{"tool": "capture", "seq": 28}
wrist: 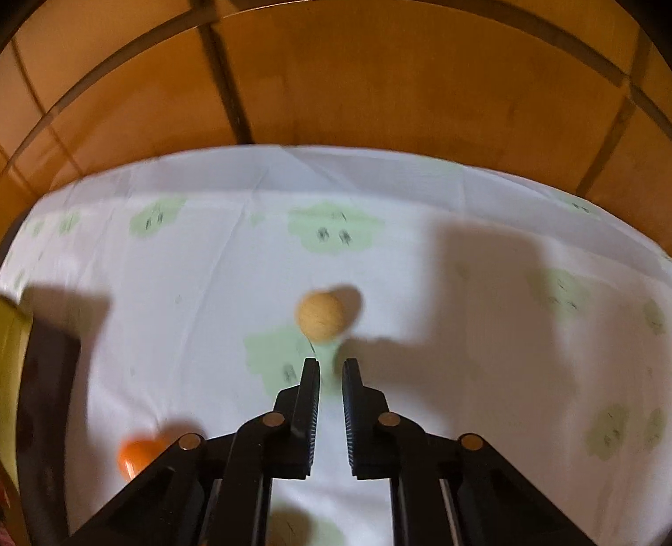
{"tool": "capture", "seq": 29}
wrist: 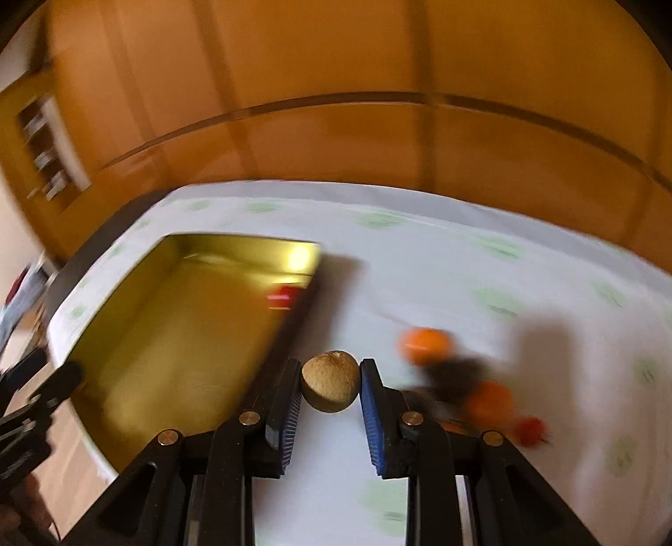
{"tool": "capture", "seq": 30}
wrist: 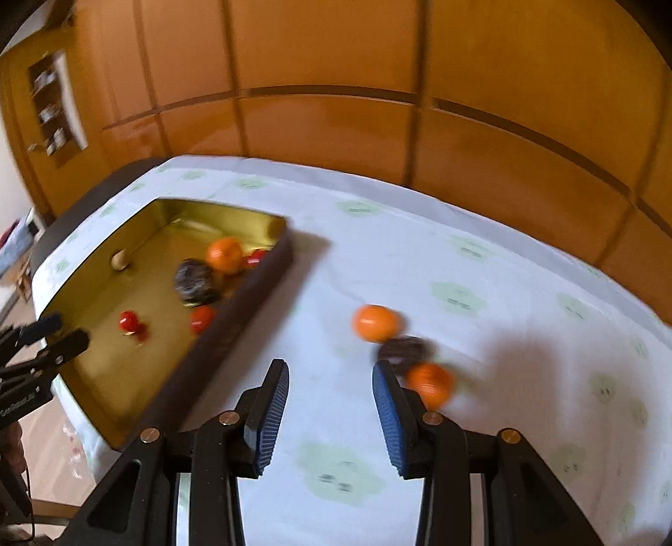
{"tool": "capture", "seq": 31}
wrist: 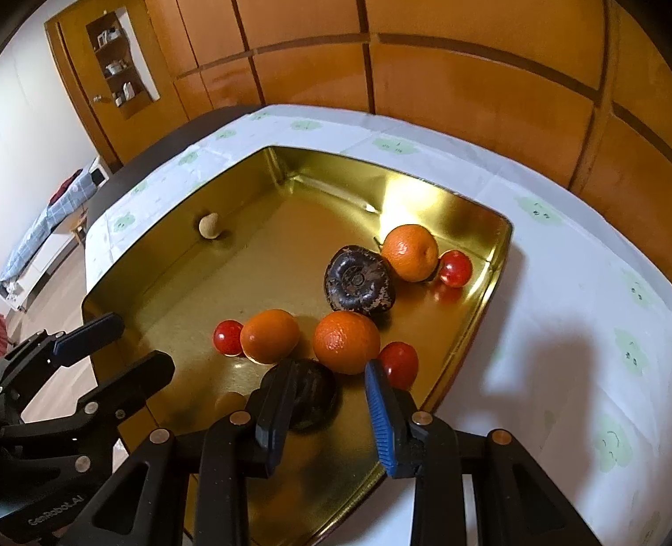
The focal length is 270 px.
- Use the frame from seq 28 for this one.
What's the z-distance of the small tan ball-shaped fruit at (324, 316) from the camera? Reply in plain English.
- I'd say 5.2 inches.
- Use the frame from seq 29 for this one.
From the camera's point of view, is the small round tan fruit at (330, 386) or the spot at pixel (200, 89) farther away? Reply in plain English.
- The spot at pixel (200, 89), by depth.
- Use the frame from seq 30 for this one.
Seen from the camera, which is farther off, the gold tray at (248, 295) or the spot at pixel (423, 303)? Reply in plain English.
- The more distant is the spot at pixel (423, 303).
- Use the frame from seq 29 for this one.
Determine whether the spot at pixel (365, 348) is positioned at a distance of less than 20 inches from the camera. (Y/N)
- Y
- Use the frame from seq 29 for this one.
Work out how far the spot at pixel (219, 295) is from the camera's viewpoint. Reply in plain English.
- That's 12.3 inches.
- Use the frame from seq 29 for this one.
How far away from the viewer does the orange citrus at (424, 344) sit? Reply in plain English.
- Its depth is about 8.1 inches.
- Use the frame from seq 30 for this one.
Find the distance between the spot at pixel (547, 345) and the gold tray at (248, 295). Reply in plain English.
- About 13.0 inches.
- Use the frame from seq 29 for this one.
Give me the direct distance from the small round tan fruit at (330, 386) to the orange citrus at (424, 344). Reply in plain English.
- ~5.0 inches
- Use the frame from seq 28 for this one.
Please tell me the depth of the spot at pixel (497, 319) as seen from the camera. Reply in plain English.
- I'd say 5.8 inches.
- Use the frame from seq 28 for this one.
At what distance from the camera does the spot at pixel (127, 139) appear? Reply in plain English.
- Close to 10.2 inches.
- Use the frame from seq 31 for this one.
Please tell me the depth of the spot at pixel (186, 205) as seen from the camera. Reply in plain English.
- 9.8 inches.
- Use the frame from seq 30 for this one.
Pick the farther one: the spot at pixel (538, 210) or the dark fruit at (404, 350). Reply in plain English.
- The spot at pixel (538, 210) is deeper.
